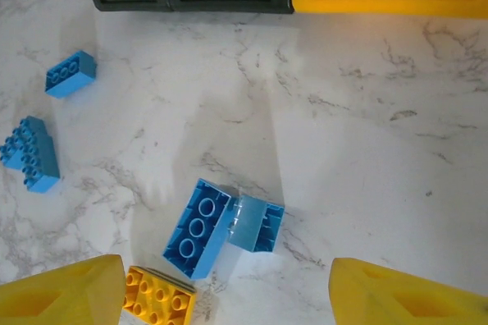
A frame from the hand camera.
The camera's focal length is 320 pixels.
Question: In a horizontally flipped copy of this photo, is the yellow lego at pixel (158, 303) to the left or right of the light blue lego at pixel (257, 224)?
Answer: right

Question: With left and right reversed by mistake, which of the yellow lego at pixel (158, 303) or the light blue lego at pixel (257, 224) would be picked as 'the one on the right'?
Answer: the yellow lego

